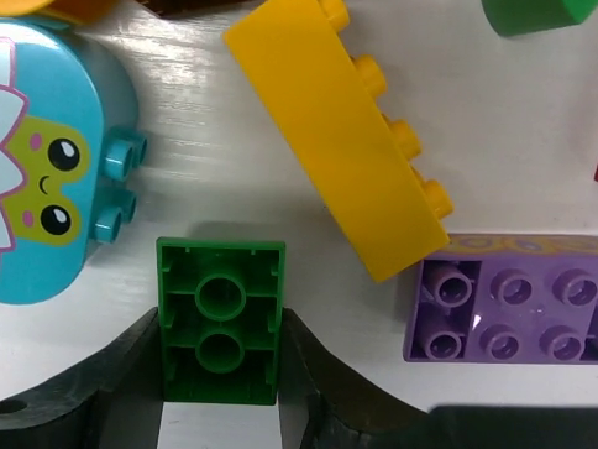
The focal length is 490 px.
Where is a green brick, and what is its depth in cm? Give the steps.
Position in the image: (220, 322)
Endpoints: (159, 319), (280, 324)
Size in pixels = √((280 - 159)² + (324 - 319)²) = 121 px
Real size ≈ 3.3 cm
Depth = focal length × real size / size in pixels = 490 × 3.3 / 121 = 13.4 cm
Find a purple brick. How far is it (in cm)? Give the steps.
Position in the image: (514, 317)
Endpoints: (514, 363), (516, 236)
Size in pixels = √((516 - 514)² + (363 - 236)²) = 127 px
Real size ≈ 3.4 cm
Depth = focal length × real size / size in pixels = 490 × 3.4 / 127 = 13.1 cm
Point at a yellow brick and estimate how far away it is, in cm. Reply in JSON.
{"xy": [342, 126], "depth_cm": 9.9}
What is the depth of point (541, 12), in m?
0.10
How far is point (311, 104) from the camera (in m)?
0.10
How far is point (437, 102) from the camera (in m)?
0.12
